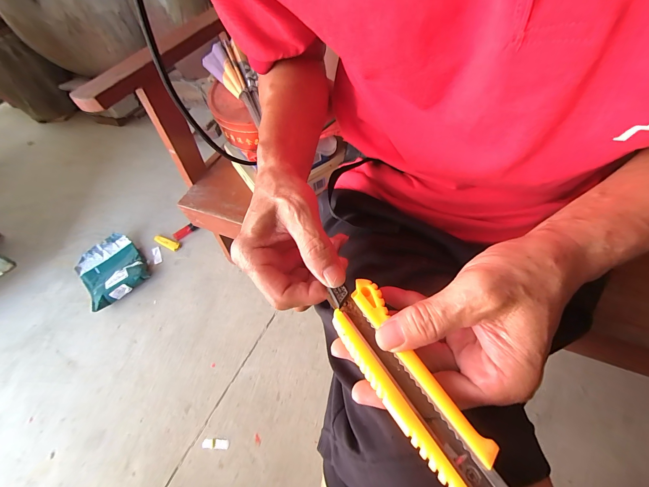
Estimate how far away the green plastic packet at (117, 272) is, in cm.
101.7
